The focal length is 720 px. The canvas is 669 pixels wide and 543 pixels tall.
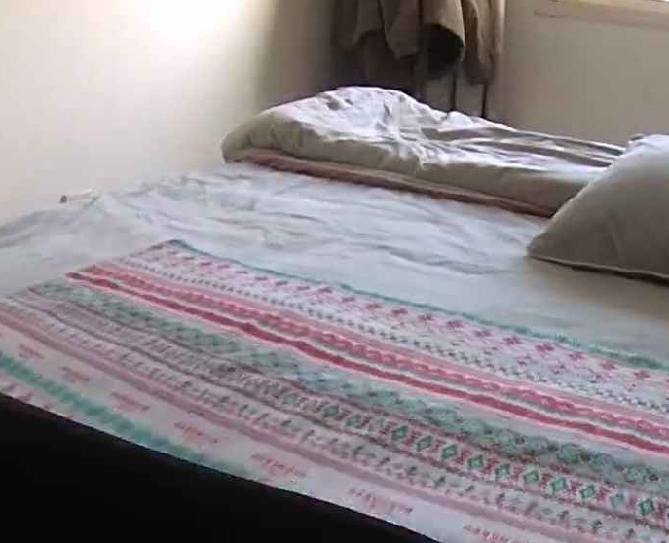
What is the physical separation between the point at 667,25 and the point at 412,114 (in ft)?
3.75

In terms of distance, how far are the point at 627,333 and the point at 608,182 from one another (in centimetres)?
27.2

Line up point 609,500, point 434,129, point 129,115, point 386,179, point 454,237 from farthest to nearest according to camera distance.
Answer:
point 129,115, point 434,129, point 386,179, point 454,237, point 609,500

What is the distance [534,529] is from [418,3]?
2.07m

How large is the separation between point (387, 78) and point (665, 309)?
5.866 feet

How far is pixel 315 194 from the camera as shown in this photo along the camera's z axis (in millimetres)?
1095

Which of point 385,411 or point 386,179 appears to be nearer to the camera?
point 385,411

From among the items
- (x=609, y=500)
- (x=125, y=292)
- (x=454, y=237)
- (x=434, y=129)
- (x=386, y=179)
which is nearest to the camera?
(x=609, y=500)

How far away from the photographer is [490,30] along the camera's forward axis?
228.3 centimetres

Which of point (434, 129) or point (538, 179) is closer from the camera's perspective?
point (538, 179)

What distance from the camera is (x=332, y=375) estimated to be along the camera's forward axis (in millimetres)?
520

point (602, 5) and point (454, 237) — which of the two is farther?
point (602, 5)

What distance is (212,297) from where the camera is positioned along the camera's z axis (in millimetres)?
671

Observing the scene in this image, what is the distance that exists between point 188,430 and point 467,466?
17.9 centimetres

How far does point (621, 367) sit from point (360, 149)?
760 millimetres

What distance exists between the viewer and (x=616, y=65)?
220.0 centimetres

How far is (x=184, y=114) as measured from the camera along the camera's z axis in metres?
1.99

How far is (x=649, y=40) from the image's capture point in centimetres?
213.1

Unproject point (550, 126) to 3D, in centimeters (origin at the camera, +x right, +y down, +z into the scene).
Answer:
(69.7, -50.5, 234.4)

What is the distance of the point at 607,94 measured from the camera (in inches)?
87.80

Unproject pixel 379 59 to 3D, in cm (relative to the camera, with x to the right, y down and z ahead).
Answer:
(11.8, -68.9, 230.6)

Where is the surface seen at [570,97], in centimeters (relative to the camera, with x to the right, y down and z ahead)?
(74.9, -60.0, 229.9)

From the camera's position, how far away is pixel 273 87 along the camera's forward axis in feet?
7.35
